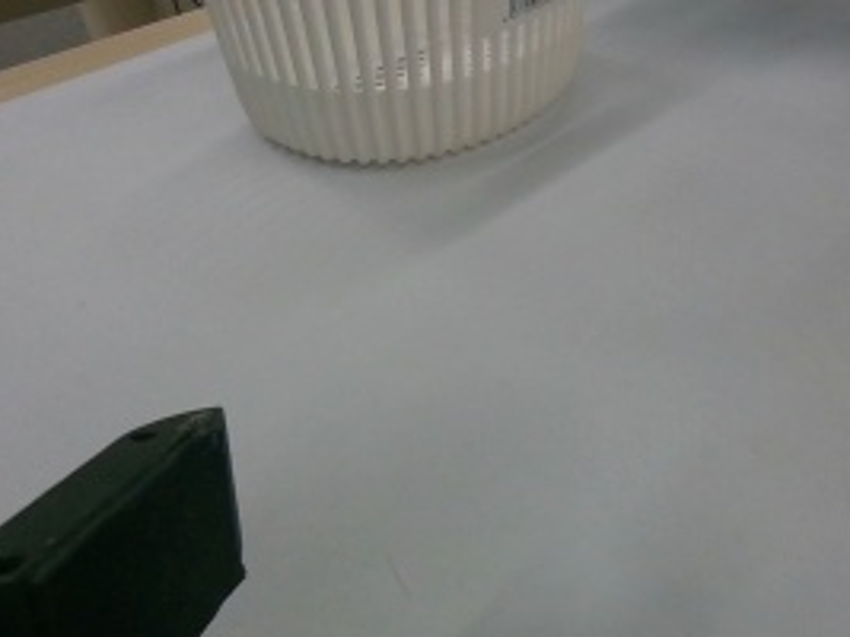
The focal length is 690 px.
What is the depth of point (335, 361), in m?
0.193
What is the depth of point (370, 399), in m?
0.183
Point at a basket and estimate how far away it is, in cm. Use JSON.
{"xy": [377, 81], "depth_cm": 23.4}
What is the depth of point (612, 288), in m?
0.213
